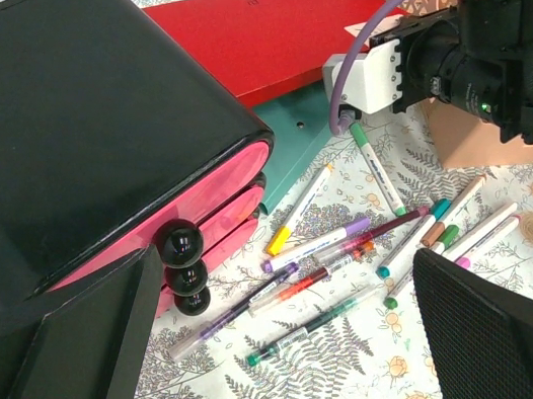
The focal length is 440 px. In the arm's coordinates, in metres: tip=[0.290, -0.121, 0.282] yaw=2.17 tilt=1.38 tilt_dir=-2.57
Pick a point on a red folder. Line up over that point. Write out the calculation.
Red folder: at (262, 31)
Spot straight below the gripper: (241, 365)
Gap right in the picture ≈ 0.002 m
Gap up in the picture ≈ 0.375 m
Picture right, in the arm's axes = (cos(yaw), sin(yaw)) = (cos(2.17), sin(2.17)) = (-0.564, 0.826)
Picture up, in the arm's axes = (-sin(yaw), cos(yaw)) = (-0.826, -0.564)
Move = gap right × picture right + gap up × picture up = 0.002 × (-0.564, 0.826) + 0.375 × (-0.826, -0.564) = (-0.311, -0.210) m
Target = tip + move = (0.290, -0.121) + (-0.311, -0.210) = (-0.021, -0.331) m
Distance to move = √((-0.311)² + (-0.210)²) = 0.375 m
Lined up before the move (within 0.02 m)? 0.375 ≥ 0.02, so no
